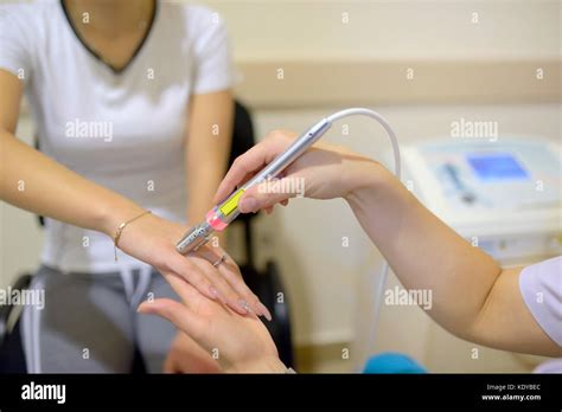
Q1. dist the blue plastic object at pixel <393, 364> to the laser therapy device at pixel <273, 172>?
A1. 36 cm

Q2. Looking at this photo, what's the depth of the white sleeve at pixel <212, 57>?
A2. 98 cm

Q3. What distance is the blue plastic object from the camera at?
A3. 91 cm

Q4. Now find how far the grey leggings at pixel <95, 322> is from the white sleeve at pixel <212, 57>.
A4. 44 cm

